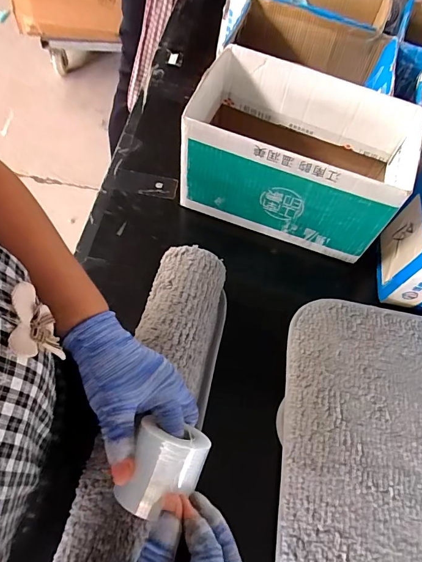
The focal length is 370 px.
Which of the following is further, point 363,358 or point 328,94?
point 328,94

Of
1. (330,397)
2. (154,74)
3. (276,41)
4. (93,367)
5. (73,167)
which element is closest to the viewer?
(93,367)

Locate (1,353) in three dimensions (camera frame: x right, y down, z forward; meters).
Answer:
(-0.118, 0.041, 0.216)

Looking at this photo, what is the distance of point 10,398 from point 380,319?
447 mm

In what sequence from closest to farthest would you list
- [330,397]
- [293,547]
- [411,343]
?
1. [293,547]
2. [330,397]
3. [411,343]

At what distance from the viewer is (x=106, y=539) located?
0.321 meters

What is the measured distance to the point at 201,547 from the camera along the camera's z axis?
260mm

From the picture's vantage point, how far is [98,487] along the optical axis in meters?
0.344

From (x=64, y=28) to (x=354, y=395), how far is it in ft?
7.092

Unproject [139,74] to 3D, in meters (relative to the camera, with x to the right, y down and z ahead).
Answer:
(-0.212, -0.629, 1.161)

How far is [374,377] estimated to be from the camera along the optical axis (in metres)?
0.448

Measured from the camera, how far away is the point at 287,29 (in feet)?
2.084

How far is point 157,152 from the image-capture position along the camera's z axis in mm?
694

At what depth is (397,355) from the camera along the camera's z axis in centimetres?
47.2

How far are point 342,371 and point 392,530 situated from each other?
17.1 cm

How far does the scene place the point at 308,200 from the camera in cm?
49.0

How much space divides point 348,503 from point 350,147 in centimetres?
48.8

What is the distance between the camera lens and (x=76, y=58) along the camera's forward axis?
2.108m

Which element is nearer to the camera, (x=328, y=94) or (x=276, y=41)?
(x=328, y=94)

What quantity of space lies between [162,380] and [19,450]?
122 mm

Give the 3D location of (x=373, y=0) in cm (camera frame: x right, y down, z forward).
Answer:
(30.8, -52.4, 68.8)

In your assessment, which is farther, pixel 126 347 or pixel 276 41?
pixel 276 41

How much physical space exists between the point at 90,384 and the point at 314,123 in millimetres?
489
